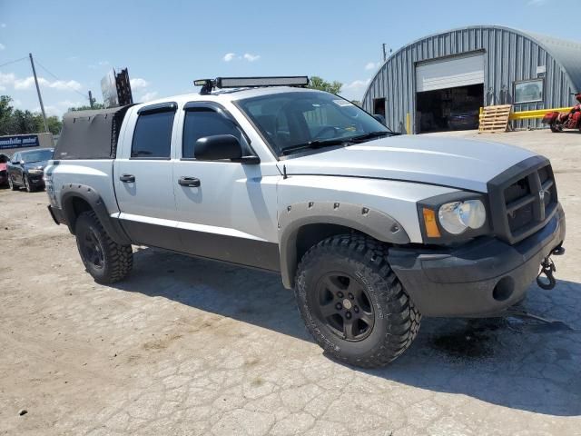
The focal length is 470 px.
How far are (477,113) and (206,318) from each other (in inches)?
1000

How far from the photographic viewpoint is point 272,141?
3.43 meters

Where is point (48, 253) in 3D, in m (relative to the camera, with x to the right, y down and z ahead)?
(-3.74, 0.55, 7.19)

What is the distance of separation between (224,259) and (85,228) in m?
2.21

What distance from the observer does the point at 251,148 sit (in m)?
3.45

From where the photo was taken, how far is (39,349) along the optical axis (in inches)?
153

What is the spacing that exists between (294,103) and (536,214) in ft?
6.72

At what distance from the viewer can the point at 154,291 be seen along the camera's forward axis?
16.4 feet

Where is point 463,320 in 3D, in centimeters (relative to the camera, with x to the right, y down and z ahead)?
(134, 79, 361)

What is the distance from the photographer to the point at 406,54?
78.8 ft

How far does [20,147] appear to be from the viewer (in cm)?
2955

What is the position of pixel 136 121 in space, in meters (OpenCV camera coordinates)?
(-1.51, -0.95, 4.55)

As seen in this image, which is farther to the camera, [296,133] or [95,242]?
[95,242]

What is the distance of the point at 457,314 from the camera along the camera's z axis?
105 inches

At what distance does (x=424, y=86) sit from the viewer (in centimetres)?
2391

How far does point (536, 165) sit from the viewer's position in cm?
304

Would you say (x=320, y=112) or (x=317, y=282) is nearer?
(x=317, y=282)

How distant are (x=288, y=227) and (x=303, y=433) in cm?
128

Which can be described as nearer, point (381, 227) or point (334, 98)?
point (381, 227)

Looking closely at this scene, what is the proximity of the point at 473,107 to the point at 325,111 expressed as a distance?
27.1 m

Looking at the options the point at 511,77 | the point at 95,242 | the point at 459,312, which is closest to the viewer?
the point at 459,312

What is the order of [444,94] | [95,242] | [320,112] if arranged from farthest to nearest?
[444,94] → [95,242] → [320,112]

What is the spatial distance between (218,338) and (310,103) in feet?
6.98
